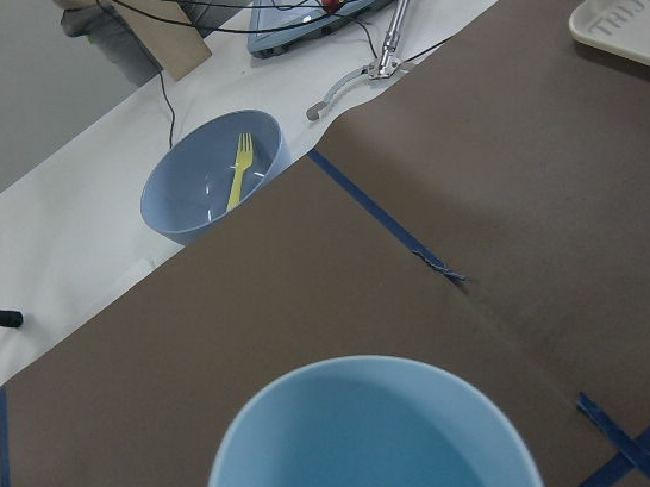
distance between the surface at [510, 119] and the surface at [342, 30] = 0.509 m
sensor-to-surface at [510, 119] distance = 0.480 m
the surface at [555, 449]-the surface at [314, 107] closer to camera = the surface at [555, 449]
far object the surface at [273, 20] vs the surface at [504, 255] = the surface at [273, 20]
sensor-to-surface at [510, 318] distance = 0.370 m
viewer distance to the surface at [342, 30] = 0.908 m
